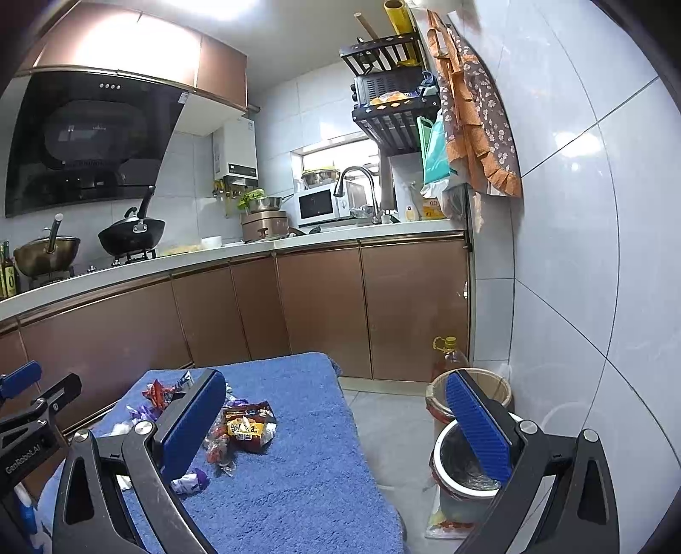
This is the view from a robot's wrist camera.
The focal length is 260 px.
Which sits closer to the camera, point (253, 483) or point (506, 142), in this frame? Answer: point (253, 483)
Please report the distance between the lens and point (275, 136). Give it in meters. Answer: 1.73 meters
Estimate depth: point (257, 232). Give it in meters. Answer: 1.57 meters
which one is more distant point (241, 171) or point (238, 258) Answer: point (241, 171)
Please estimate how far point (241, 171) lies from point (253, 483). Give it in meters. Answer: 1.81 meters
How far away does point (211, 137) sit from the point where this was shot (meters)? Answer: 1.45 meters
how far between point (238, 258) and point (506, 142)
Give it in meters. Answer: 1.08 meters
